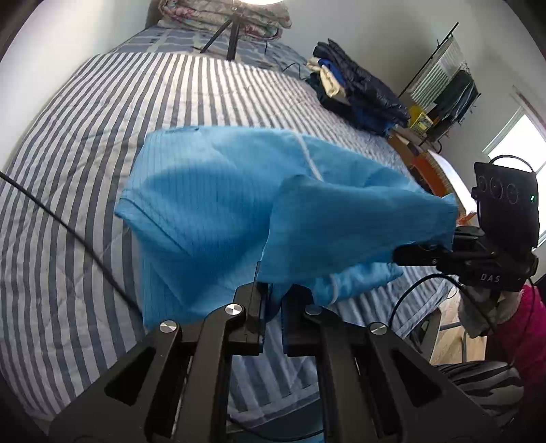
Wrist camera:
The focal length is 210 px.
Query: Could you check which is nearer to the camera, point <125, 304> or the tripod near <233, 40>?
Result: point <125, 304>
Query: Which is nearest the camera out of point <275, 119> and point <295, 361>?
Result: point <295, 361>
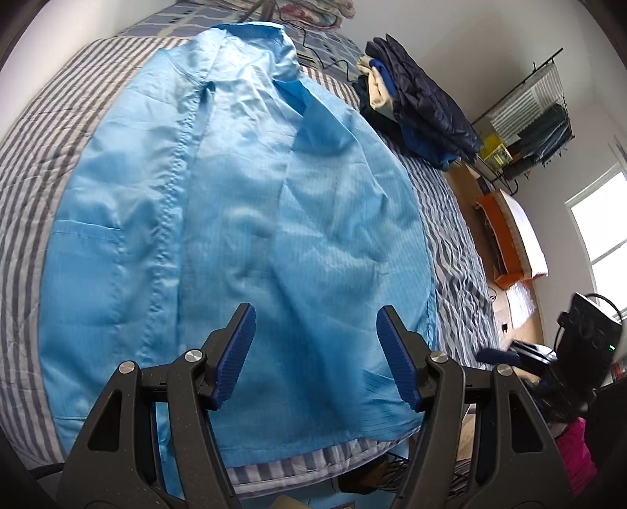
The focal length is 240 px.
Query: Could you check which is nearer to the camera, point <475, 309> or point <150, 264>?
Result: point <150, 264>
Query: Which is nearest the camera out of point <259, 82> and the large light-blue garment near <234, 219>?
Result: large light-blue garment near <234, 219>
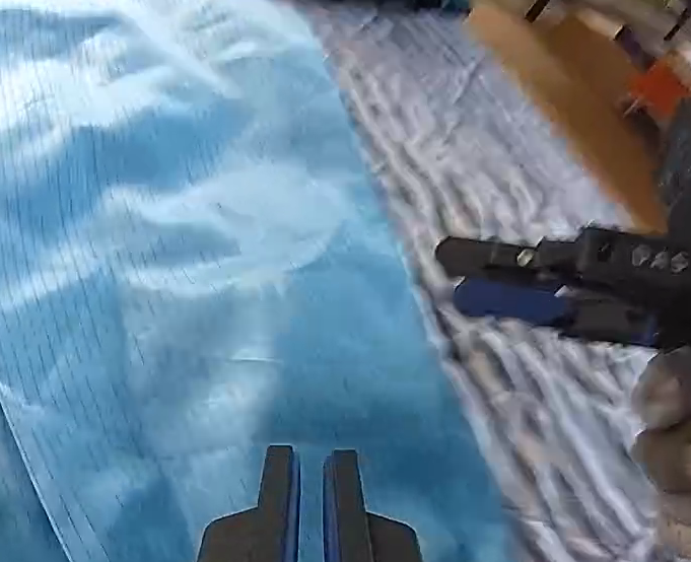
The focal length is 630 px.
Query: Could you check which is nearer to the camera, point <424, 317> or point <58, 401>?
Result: point <58, 401>
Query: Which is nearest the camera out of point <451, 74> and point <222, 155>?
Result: point <222, 155>
